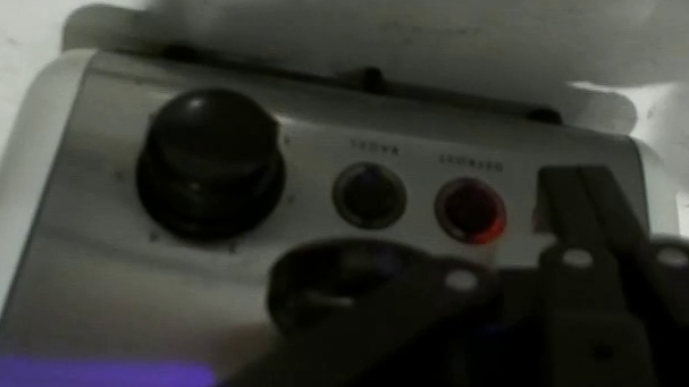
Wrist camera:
1. Suppose the frame were flipped horizontally; would the red-lit button at pixel (471, 211) then be leftward of the black dial?
a: yes
b: no
a
2. Is it false or true that the black dial lies on the side of the red-lit button at pixel (471, 211) opposite the right?
a: false
b: true
b
3. If you moved each item into the custom-cut foam slot meant for the other, which would drop in easily, the red-lit button at pixel (471, 211) or the black dial?
a: the black dial
b: the red-lit button
b
4. If a report wrongly lists one of the dark button at pixel (368, 194) or the black dial as the larger, which one does it list?
a: the dark button
b: the black dial
a
